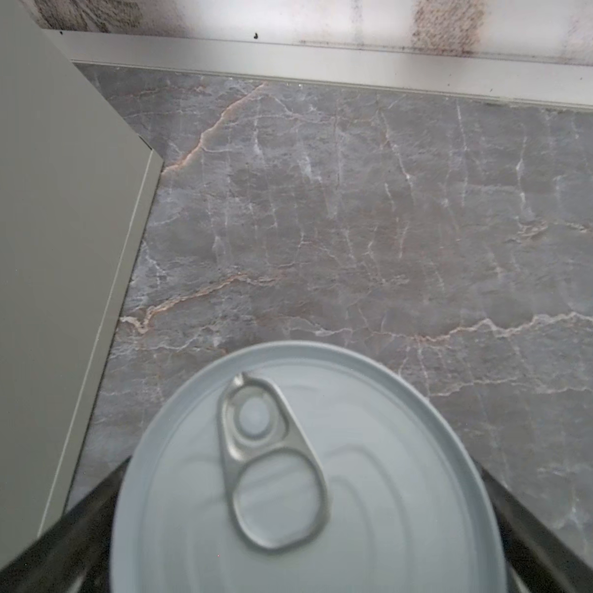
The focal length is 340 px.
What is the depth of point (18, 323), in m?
0.104
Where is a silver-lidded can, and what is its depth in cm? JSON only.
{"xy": [301, 480], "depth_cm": 6.8}
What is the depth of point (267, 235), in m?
0.146
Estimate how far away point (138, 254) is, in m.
0.153
